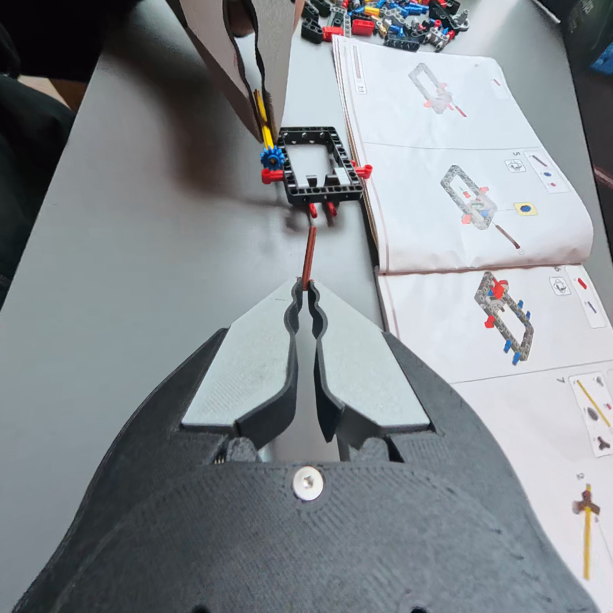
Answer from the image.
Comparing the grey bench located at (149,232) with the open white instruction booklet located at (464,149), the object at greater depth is the open white instruction booklet.
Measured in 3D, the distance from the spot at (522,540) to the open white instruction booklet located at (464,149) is 12 inches.
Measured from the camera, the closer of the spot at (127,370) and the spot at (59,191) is the spot at (127,370).
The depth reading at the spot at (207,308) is 7 inches.
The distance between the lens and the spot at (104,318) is 7 inches.
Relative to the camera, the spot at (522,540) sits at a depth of 2 inches.
